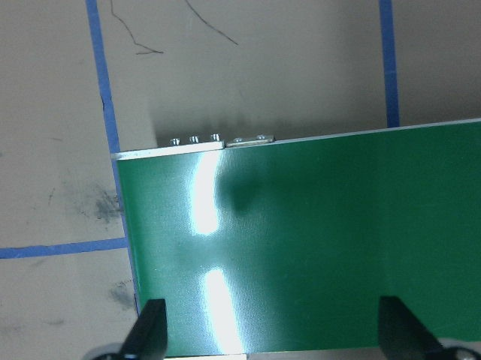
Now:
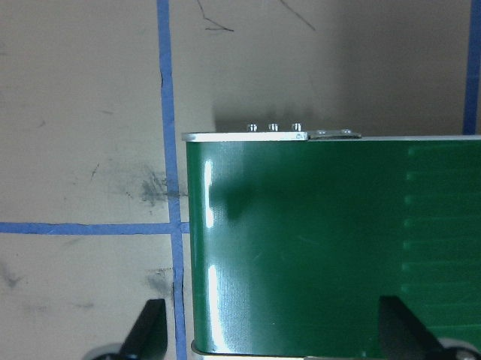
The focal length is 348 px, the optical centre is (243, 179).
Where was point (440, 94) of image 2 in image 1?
[361, 92]
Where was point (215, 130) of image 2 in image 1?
[154, 146]
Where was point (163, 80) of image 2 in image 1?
[104, 104]
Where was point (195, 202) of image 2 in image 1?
[130, 216]
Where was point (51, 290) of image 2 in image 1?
[23, 311]
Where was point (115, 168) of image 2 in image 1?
[69, 190]
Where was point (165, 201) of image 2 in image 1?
[119, 217]
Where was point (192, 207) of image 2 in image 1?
[128, 220]
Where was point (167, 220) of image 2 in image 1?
[123, 235]
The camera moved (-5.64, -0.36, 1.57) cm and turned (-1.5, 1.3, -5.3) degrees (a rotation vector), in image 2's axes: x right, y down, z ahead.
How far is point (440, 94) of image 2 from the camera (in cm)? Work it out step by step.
In image 1: (361, 92)
Lens distortion: small
With the camera's turn undone = (361, 92) rotated by (1.5, -1.3, 5.3) degrees = (361, 94)
Parallax in x = 361 - 440 = -79 px
Pixels from centre = 361 - 243 = 118 px
Depth = (focal length * move right - pixels from centre * move ahead) / parallax = (348 * (-5.64) - 118 * 1.57) / (-79) = (-1962.72 - 185.26) / (-79) = -2147.98 / (-79) = 27.2 cm
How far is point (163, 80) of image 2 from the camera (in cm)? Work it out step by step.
In image 1: (104, 104)
Lens distortion: small
With the camera's turn undone = (104, 104) rotated by (1.5, -1.3, 5.3) degrees = (102, 81)
Parallax in x = 102 - 163 = -61 px
Pixels from centre = 102 - 243 = -141 px
Depth = (focal length * move right - pixels from centre * move ahead) / parallax = (348 * (-5.64) - (-141) * 1.57) / (-61) = (-1962.72 - (-221.37)) / (-61) = -1741.35 / (-61) = 28.5 cm
